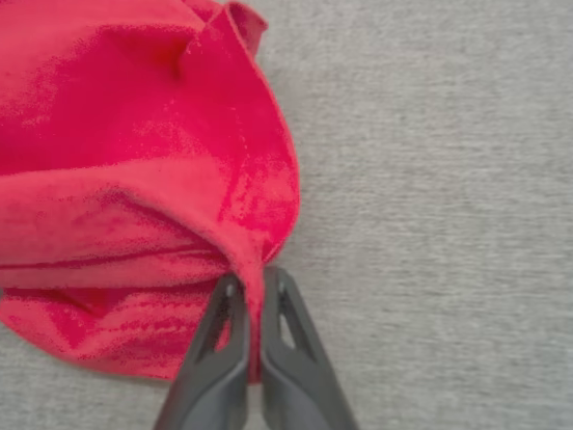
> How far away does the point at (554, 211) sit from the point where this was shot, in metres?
0.135 m
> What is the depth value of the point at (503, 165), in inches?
5.6 in
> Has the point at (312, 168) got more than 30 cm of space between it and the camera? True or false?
false
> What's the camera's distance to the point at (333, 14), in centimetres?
18.3 cm
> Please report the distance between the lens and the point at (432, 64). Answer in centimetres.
16.6 cm
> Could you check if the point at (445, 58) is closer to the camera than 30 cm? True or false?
true
